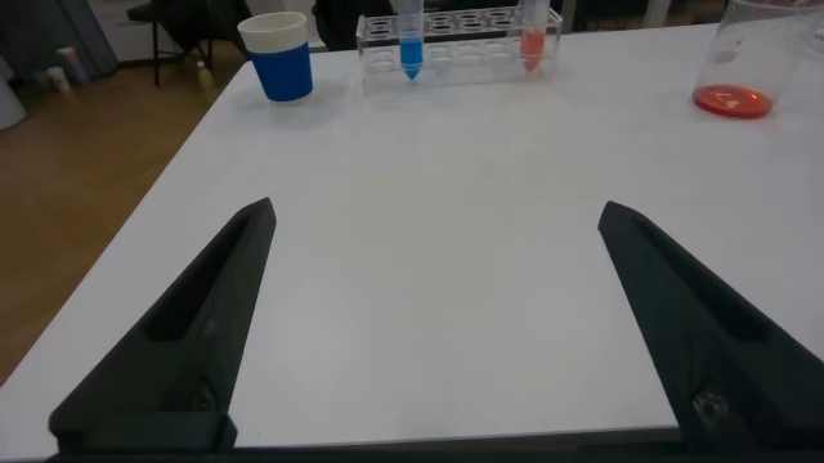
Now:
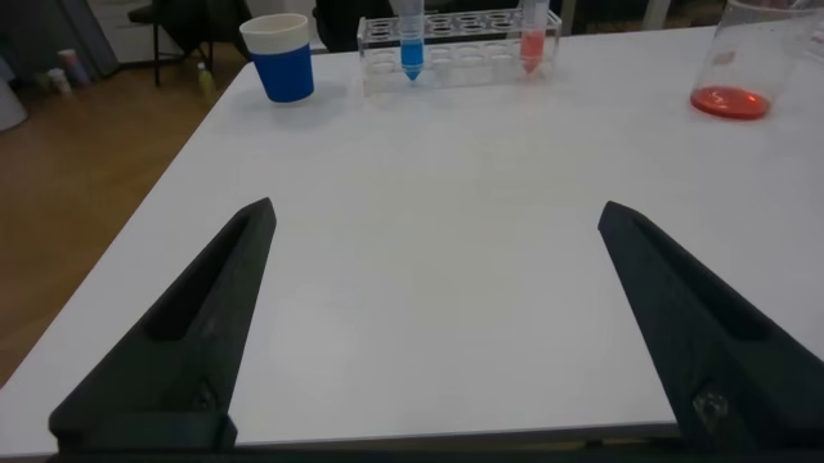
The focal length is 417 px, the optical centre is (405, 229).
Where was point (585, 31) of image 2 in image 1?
[586, 28]
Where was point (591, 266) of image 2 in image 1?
[592, 267]
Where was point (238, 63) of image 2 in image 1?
[237, 62]
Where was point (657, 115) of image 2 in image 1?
[658, 113]
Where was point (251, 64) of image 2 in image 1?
[250, 63]
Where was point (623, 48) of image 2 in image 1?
[624, 46]
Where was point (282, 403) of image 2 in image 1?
[281, 405]
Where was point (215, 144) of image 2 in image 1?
[214, 144]
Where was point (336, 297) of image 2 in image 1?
[335, 298]
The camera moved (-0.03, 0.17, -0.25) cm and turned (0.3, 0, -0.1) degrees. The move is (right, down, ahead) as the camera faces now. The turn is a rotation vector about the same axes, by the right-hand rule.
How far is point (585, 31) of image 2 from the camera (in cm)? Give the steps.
Same point in image 1: (586, 28)
Lens distortion: small
Corrected for the turn = (586, 28) rotated by (-0.3, 0, 0.1) degrees = (586, 31)
Shift in x = 586 - 585 = 1 px, too small to triangulate
Depth by eye ≈ 278.2 cm
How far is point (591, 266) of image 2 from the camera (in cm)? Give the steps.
Same point in image 1: (592, 267)
Lens distortion: small
Corrected for the turn = (592, 267) rotated by (-0.3, 0, 0.1) degrees = (592, 270)
Shift in y = 270 - 266 = 4 px, too small to triangulate
Depth by eye ≈ 29.2 cm
